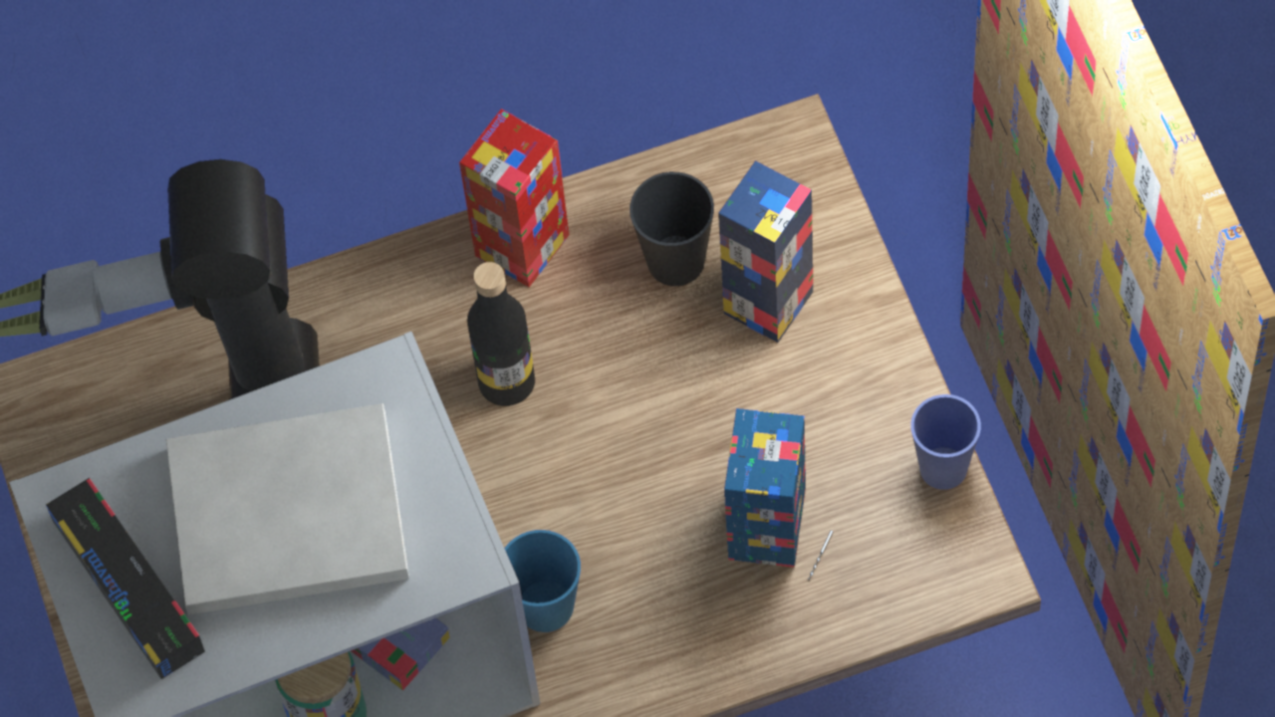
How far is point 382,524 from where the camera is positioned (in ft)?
12.233

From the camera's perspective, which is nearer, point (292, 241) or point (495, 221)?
point (495, 221)

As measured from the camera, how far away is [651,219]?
164.42 inches

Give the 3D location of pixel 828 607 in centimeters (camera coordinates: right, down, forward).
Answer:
(19.2, 25.1, 401.9)

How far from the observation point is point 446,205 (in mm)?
5042

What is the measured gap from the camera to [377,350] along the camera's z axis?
3.838 m

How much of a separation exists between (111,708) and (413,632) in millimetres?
406

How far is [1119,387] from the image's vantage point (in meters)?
4.215

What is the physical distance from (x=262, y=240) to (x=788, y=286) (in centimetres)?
61.6

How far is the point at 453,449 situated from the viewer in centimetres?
378.5

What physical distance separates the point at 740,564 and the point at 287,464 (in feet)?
1.740

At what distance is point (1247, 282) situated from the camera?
3604 mm

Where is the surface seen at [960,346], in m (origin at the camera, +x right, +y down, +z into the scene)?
(0.398, -0.015, 4.917)

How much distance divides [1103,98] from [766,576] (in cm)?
59.4

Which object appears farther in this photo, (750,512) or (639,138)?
(639,138)

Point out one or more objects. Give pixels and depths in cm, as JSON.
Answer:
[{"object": "jar", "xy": [324, 690], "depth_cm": 384.8}, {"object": "box", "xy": [766, 251], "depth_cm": 399.1}]

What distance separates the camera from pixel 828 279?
4.190 meters
